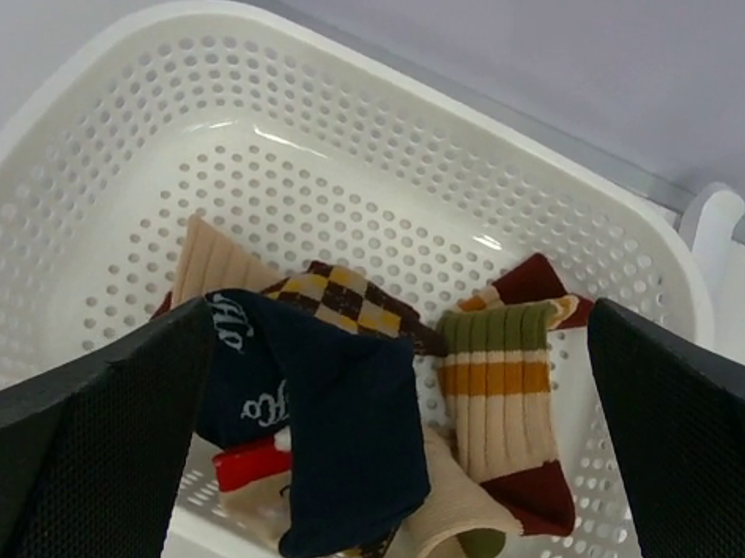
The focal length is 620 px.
Query: Would a block dropped immediately to the image-left of the olive-striped sock @ (500, 385) crowd the space between the olive-striped sock @ (500, 385) and the navy sock @ (328, 431)?
Options: no | yes
Result: yes
Query: Seen from behind a backlit sign showing this photo, does the navy sock @ (328, 431) appear to the right or left of the olive-striped sock @ (500, 385)?
Options: right | left
Result: right
Query: To group a napkin with the white perforated basket @ (66, 227), which side of the photo, left or right, should it be placed on?
Options: right | left
Result: left
